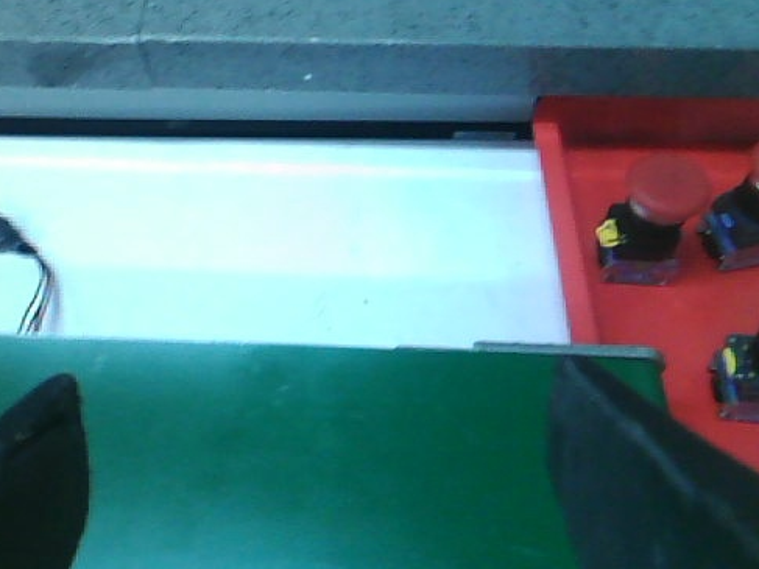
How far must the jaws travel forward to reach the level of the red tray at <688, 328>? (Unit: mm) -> About 249 mm.
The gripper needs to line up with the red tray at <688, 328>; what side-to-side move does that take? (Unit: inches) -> About 7.6 in to the right.
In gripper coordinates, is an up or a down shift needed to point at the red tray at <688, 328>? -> Move the gripper down.
